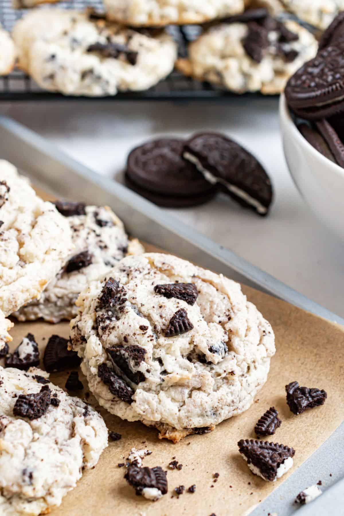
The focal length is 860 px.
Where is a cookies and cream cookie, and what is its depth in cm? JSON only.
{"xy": [171, 345], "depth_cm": 32.6}
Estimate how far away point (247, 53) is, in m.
0.49
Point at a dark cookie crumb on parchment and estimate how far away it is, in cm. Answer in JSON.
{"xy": [304, 398], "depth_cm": 33.2}
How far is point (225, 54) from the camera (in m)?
0.49
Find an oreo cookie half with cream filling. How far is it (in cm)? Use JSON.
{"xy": [230, 170], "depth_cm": 44.9}
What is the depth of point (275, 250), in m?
0.43
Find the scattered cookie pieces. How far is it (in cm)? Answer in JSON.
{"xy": [267, 458], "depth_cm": 30.9}
